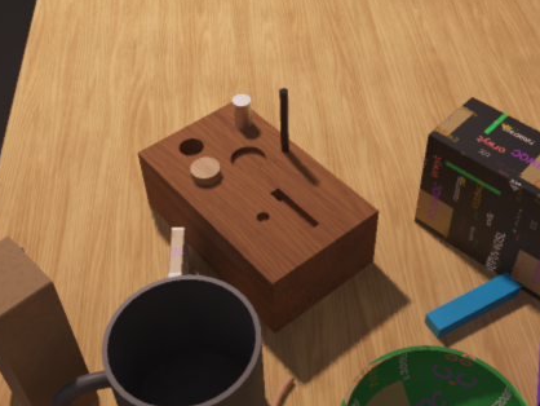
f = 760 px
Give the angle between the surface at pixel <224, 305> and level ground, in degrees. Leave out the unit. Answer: 90
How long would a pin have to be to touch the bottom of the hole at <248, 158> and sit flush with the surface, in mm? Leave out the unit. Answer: 5
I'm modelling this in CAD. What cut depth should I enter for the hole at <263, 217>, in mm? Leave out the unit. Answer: 5
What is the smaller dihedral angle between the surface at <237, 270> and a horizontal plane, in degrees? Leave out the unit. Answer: 90
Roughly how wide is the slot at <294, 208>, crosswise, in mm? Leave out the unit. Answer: 8
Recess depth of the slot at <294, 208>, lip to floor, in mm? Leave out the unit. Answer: 8
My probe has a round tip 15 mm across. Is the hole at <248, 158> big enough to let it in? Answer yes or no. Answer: Yes.
